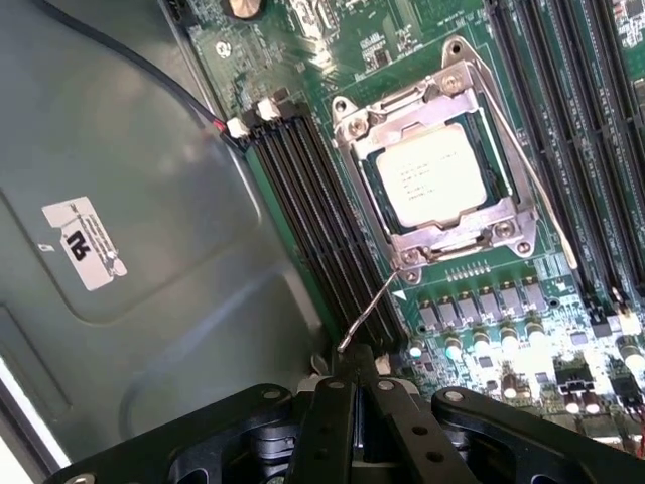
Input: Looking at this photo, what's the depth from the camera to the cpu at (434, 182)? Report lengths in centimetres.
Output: The cpu at (434, 182) is at a depth of 18.4 centimetres.
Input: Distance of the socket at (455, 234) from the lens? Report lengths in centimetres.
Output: The camera sees the socket at (455, 234) at a depth of 19.0 centimetres.
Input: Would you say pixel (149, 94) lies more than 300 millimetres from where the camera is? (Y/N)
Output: N
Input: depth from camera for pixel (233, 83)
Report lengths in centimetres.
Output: From where the picture was taken, pixel (233, 83) is about 21.2 centimetres away.
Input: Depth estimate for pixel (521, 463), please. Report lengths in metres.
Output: From the viewpoint of this photo, pixel (521, 463) is 0.084 metres away.
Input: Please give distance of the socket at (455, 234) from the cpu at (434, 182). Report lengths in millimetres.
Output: The estimated distance from the cpu at (434, 182) to the socket at (455, 234) is 27 millimetres.
